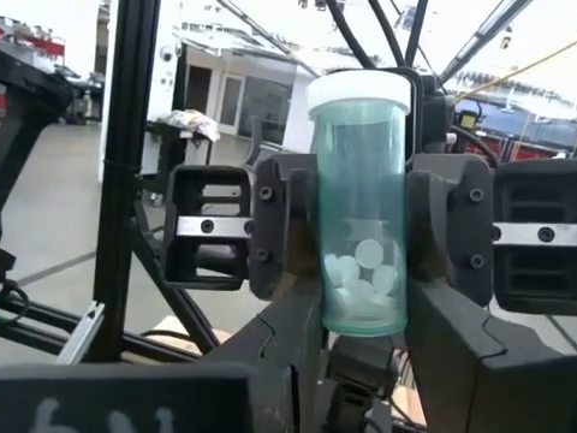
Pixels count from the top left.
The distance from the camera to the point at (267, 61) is 5219 mm.
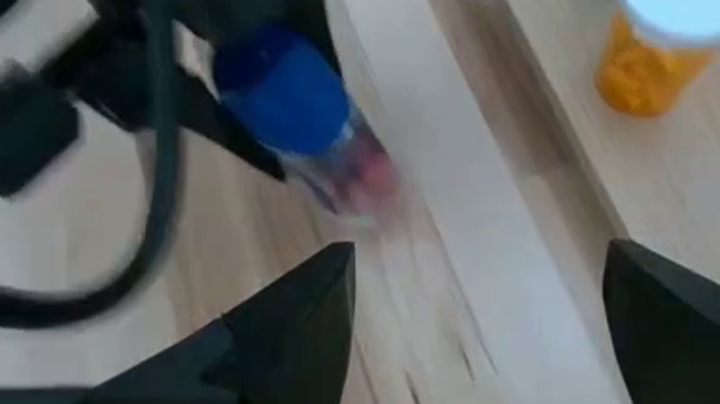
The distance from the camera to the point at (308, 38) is 242 mm.
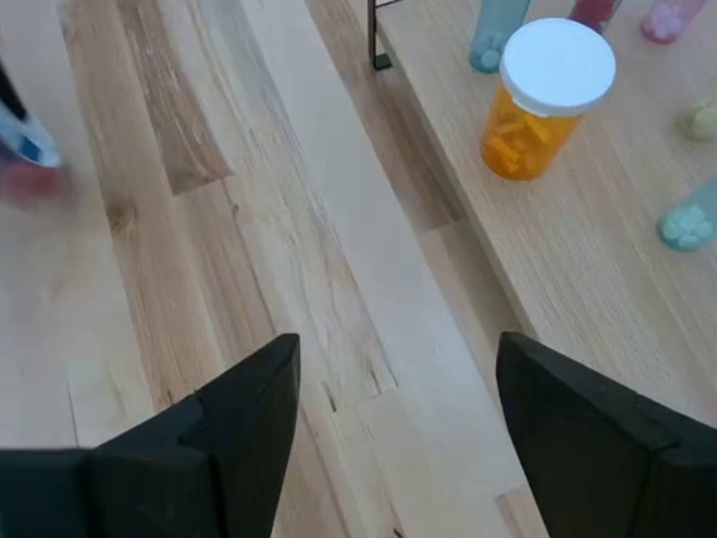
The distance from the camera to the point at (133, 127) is 329 mm.
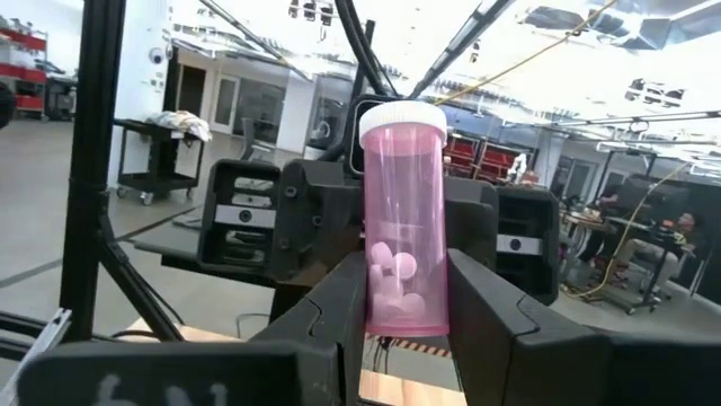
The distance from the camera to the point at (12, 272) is 2032 mm.
